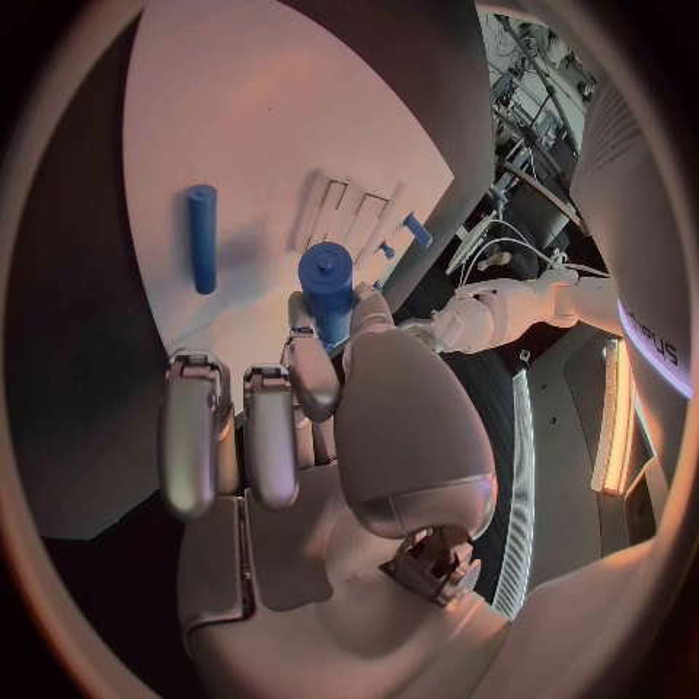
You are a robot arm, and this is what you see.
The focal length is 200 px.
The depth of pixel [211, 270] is 89 mm.
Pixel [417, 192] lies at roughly 216 mm from the camera.
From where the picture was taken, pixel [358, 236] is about 172 mm away.
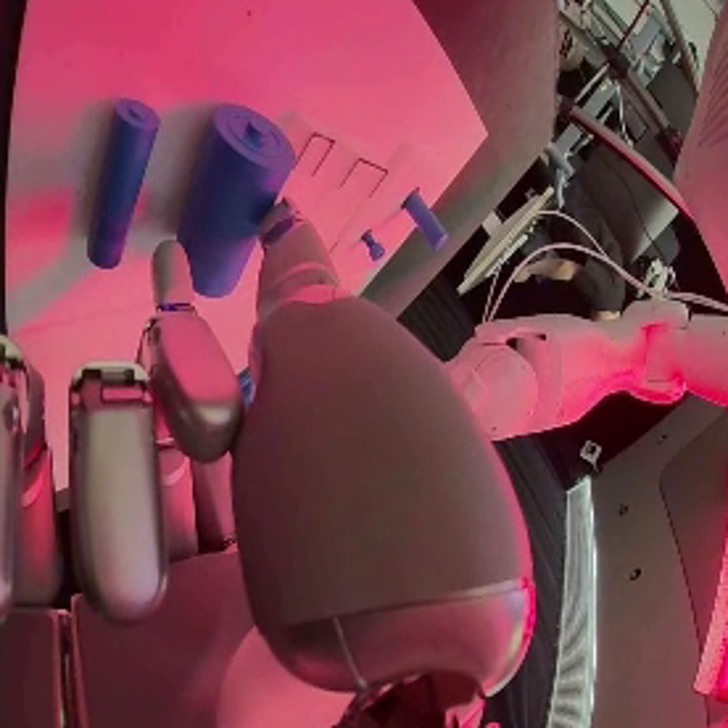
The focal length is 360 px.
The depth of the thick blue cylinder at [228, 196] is 107 mm.
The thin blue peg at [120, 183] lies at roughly 81 mm from the camera.
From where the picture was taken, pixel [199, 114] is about 101 mm away.
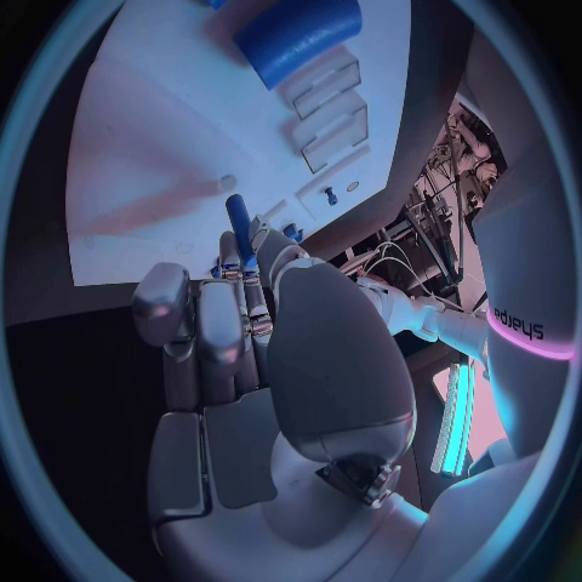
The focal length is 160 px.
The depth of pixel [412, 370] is 2501 mm.
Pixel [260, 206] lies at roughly 195 mm from the camera.
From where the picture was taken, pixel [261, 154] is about 127 mm away.
